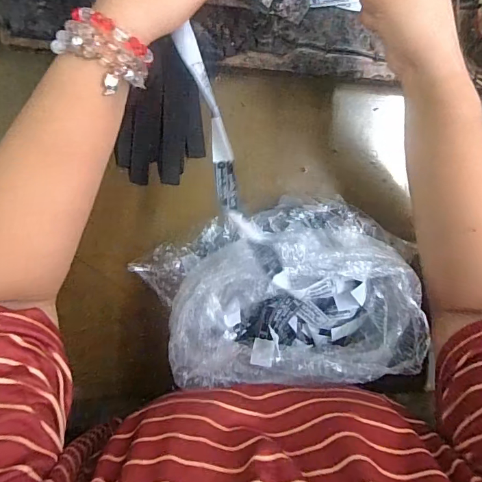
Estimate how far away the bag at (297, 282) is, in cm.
35.9
